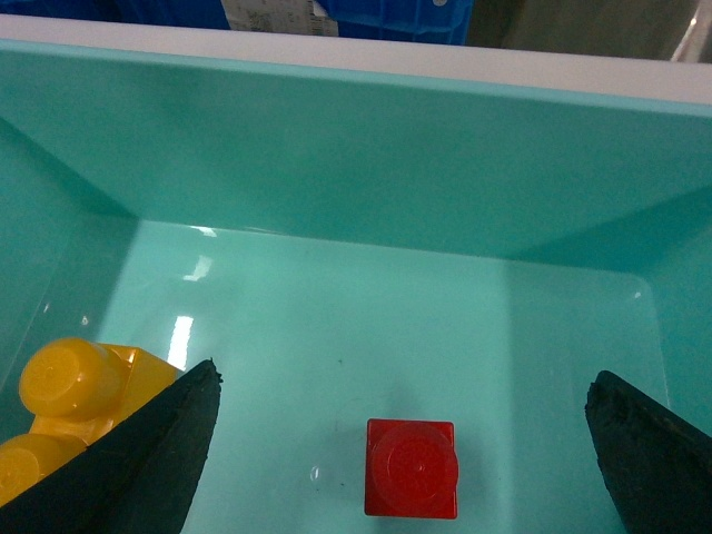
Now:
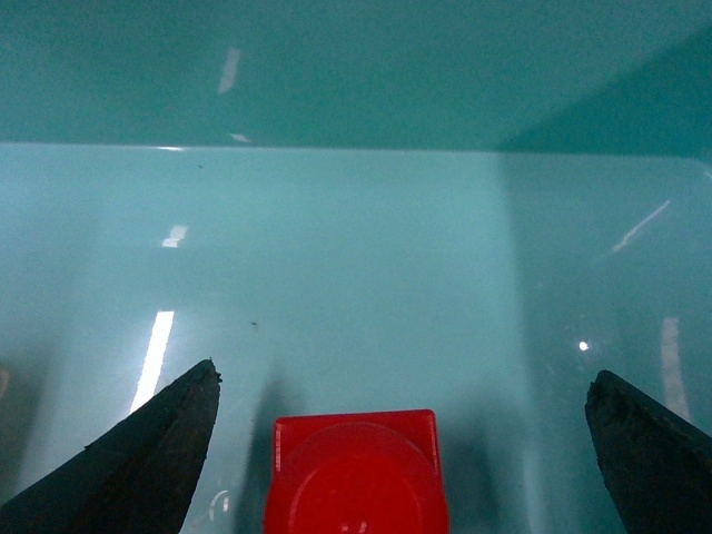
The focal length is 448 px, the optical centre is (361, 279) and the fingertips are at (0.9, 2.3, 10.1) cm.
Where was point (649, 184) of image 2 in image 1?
[604, 289]
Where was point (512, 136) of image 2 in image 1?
[516, 250]
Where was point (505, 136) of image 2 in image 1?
[511, 250]
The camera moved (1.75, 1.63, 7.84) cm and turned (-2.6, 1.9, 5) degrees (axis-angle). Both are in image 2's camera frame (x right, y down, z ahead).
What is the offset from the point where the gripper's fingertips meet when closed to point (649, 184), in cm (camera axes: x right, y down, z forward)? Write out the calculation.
In image 1: (604, 289)
Lens distortion: small
Corrected for the turn = (604, 289) rotated by (2.6, -1.9, -5) degrees = (584, 248)
Parallax in x = 584 - 649 = -65 px
Pixels from centre = 584 - 361 = 223 px
Depth = (focal length · move right - pixels from centre · move ahead) / parallax = (448 · 1.75 - 223 · 7.84) / (-65) = (784 - 1748.32) / (-65) = -964.32 / (-65) = 14.8 cm
Right of the camera = (x - centre x) · depth / focal length = (649 - 361) · 14.8 / 448 = 9.5 cm
Down from the camera = (y - centre y) · depth / focal length = (184 - 279) · 14.8 / 448 = -3.1 cm
Offset = (right, down, depth) - fingertips = (9.5, -3.1, 14.8) - (0.9, 2.3, 10.1) = (8.6, -5.4, 4.7) cm
Between the fingers? no
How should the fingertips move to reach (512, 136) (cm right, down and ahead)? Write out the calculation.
In image 1: (516, 250)
Lens distortion: small
Corrected for the turn = (516, 250) rotated by (2.6, -1.9, -5) degrees = (496, 217)
Parallax in y = 217 - 136 = 81 px
Pixels from centre = 217 - 279 = -62 px
Depth = (focal length · move down - pixels from centre · move ahead) / parallax = (448 · 1.63 - (-62) · 7.84) / 81 = (730.24 - (-486.08)) / 81 = 1216.32 / 81 = 15.0 cm
Right of the camera = (x - centre x) · depth / focal length = (512 - 361) · 15.0 / 448 = 5.1 cm
Down from the camera = (y - centre y) · depth / focal length = (136 - 279) · 15.0 / 448 = -4.8 cm
Offset = (right, down, depth) - fingertips = (5.1, -4.8, 15.0) - (0.9, 2.3, 10.1) = (4.2, -7.1, 4.9) cm
Between the fingers? no
